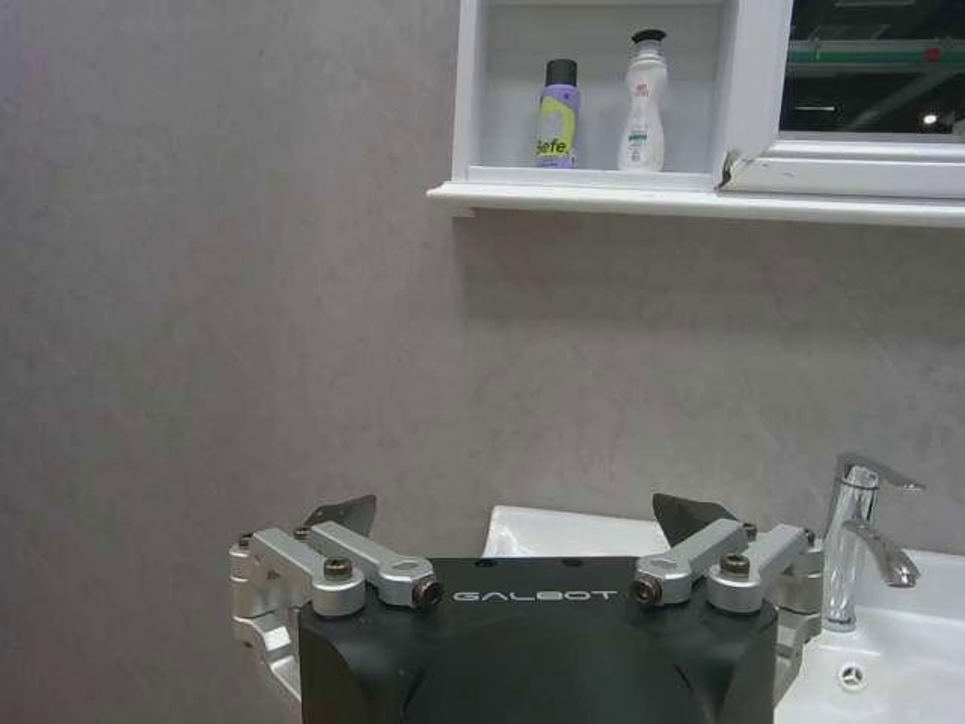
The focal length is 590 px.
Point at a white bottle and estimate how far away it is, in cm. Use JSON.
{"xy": [641, 142], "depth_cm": 59.3}
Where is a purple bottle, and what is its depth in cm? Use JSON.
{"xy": [561, 97], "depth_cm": 60.3}
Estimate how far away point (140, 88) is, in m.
0.739
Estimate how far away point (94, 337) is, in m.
0.790
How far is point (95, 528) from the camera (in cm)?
83.0
